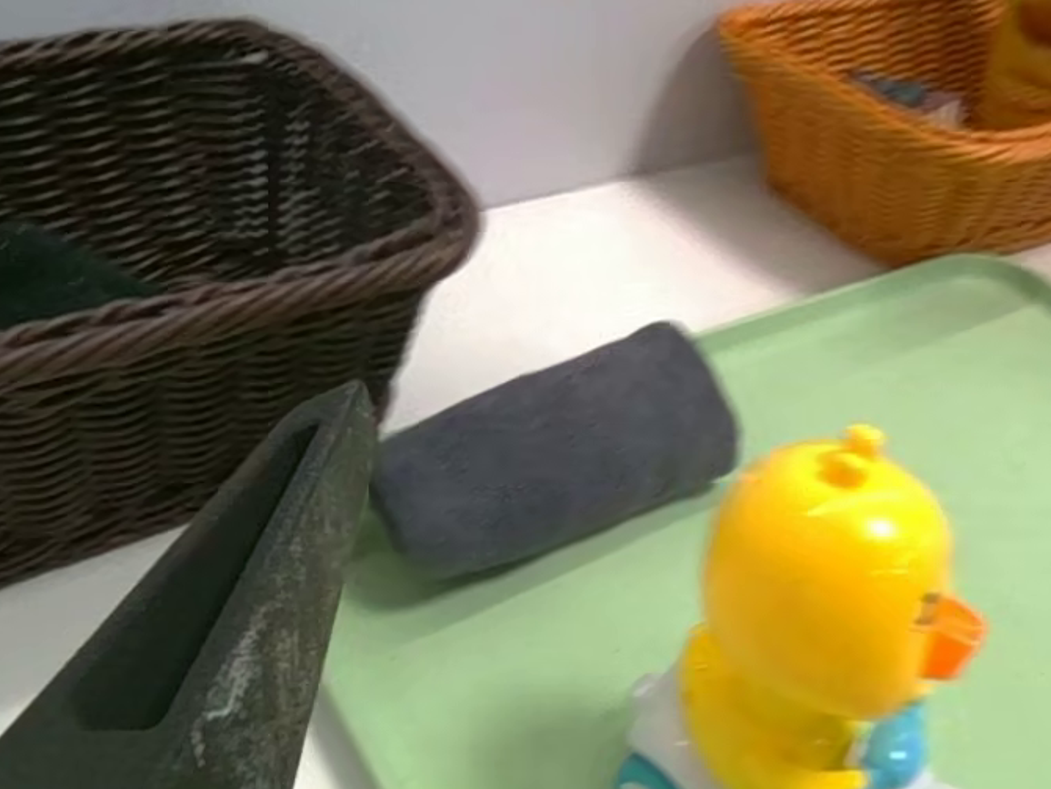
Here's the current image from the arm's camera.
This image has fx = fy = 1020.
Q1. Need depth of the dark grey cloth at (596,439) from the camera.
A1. I'd estimate 319 mm.

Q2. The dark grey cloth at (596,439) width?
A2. Approximately 55 mm.

